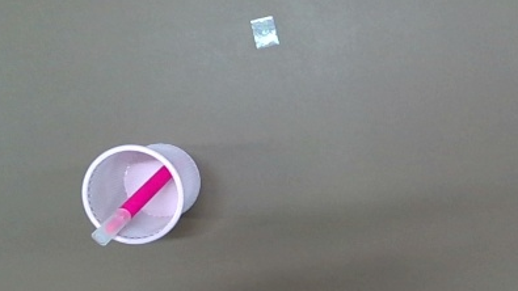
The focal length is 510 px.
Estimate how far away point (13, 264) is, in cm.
55.2
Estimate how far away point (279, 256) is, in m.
0.565
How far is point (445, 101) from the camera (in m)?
0.549
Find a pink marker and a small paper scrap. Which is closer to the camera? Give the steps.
Pink marker: pixel (106, 231), depth ~ 44.7 cm
Small paper scrap: pixel (264, 30), depth ~ 52.9 cm
Depths: 44.7 < 52.9
Closer: pink marker
